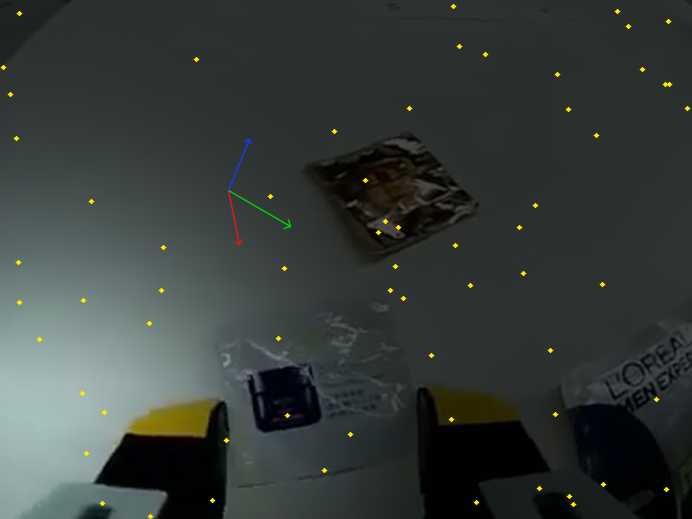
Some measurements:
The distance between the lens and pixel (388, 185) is 18.1 centimeters.
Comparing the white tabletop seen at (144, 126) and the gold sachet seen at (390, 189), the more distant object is the white tabletop.
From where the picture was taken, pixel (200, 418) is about 9.2 centimeters away.
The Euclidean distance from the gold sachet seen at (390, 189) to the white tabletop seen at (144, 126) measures 15.8 centimeters.
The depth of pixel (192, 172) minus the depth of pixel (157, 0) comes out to -18.1 centimeters.
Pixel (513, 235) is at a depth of 16.7 centimeters.
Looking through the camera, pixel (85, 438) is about 11.1 centimeters away.
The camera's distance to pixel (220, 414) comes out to 9.8 centimeters.
